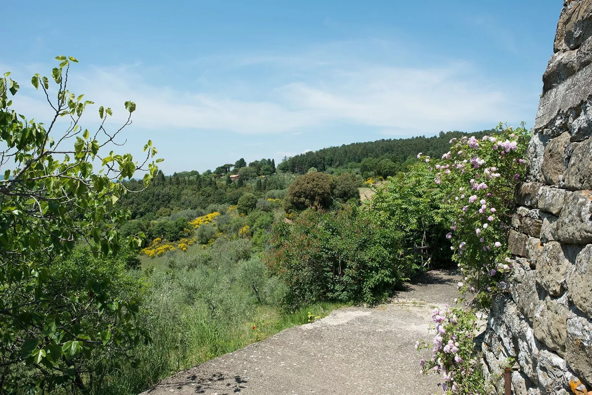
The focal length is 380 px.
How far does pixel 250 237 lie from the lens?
23.9 m

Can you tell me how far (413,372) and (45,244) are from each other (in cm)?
422

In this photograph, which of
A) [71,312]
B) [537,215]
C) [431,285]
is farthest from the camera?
[431,285]

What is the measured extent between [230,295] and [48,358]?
637 cm

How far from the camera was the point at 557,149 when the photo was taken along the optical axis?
2.58 meters

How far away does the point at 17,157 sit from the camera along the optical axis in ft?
9.71

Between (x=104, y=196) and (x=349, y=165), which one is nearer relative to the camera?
(x=104, y=196)

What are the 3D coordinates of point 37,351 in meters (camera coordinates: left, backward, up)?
(1.43, -2.09, -0.86)

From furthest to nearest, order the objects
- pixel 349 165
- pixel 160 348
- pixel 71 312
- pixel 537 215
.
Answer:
pixel 349 165, pixel 160 348, pixel 71 312, pixel 537 215

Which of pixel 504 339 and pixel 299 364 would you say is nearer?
pixel 504 339

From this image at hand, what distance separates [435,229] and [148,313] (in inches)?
285

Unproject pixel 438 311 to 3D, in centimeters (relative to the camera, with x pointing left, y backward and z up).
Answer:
(-141, -375, -113)

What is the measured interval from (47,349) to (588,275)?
303 centimetres

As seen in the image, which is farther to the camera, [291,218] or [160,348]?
[291,218]

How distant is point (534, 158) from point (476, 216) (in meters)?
0.71

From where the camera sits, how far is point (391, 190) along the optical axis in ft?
31.2

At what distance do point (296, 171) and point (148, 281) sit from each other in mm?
56480

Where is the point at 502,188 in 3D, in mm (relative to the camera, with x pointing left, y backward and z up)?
(-1883, -3441, 82)

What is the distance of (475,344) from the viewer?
12.4 ft

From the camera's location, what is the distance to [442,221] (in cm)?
836

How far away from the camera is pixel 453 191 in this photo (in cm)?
388

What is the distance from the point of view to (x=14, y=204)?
8.65ft

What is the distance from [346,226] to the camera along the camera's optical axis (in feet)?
26.6
